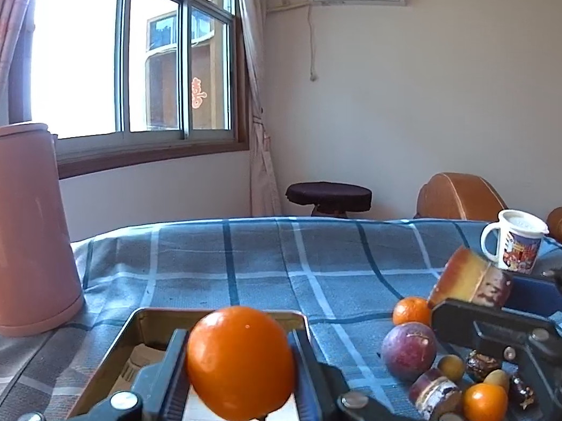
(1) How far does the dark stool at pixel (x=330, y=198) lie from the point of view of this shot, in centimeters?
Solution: 204.0 cm
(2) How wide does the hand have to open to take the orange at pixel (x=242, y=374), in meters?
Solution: 0.033 m
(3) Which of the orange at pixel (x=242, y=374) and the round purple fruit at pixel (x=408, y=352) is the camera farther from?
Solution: the round purple fruit
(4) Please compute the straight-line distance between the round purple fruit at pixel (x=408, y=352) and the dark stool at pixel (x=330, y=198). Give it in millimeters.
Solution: 1926 mm
